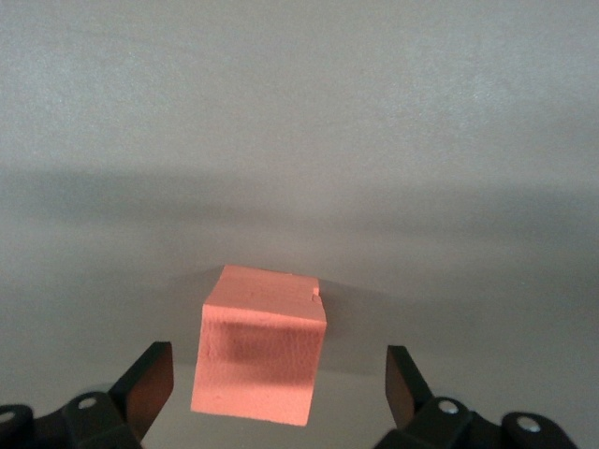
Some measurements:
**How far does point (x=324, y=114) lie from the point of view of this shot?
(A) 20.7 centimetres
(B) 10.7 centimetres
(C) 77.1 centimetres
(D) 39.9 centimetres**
A

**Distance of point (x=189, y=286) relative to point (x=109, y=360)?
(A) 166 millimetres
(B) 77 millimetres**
B

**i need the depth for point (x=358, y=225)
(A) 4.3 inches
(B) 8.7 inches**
B

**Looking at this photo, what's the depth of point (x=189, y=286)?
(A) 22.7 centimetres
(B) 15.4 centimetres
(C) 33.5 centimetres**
A

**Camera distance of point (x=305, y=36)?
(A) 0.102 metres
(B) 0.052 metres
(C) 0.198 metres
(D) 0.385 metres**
C

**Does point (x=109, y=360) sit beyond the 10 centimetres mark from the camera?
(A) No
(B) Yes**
B

